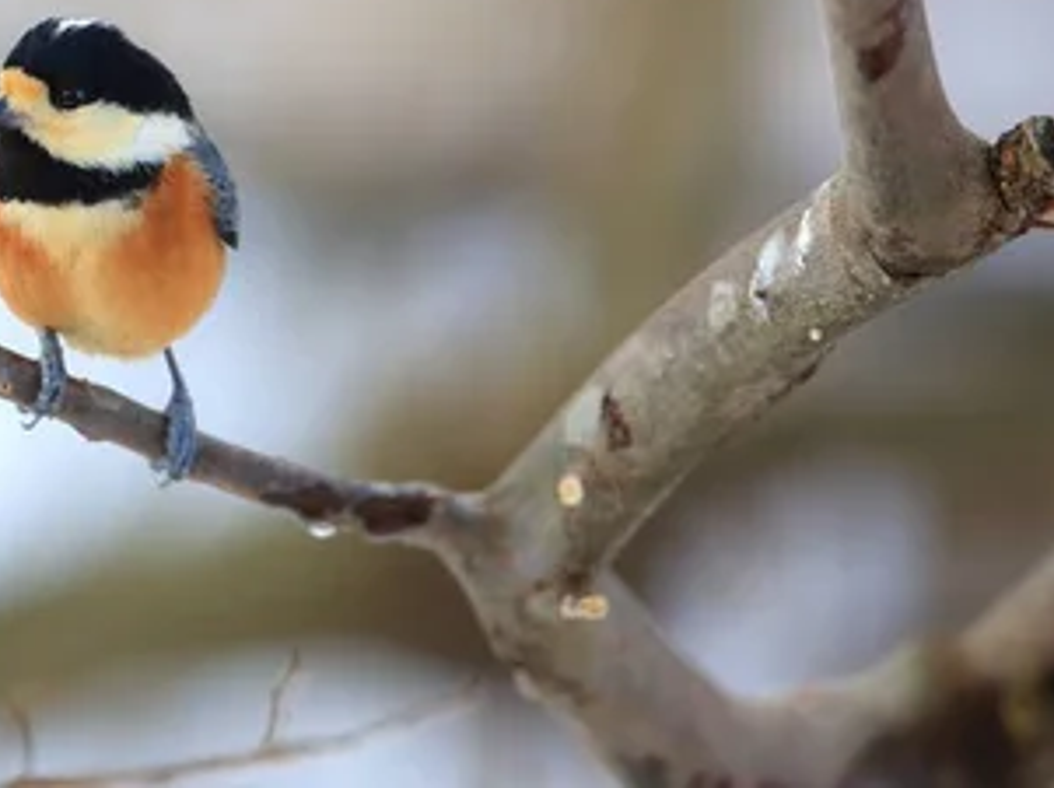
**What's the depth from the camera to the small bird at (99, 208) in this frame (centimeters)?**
80.8 cm

